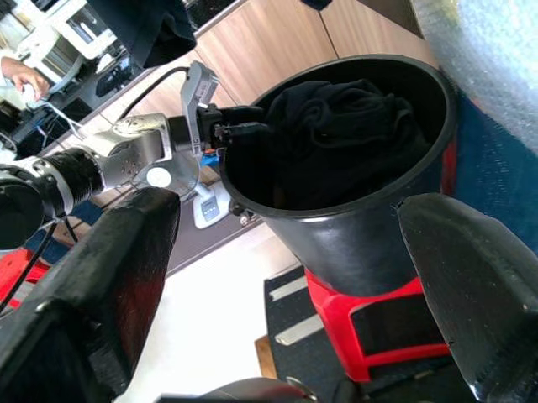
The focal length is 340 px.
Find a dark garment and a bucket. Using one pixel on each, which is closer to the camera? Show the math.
Dark garment: pixel (346, 138), depth ~ 42.9 cm
Bucket: pixel (348, 243), depth ~ 38.0 cm
Depths: 38.0 < 42.9
Closer to the camera: bucket
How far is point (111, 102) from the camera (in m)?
1.307
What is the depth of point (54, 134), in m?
1.290
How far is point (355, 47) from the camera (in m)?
0.962
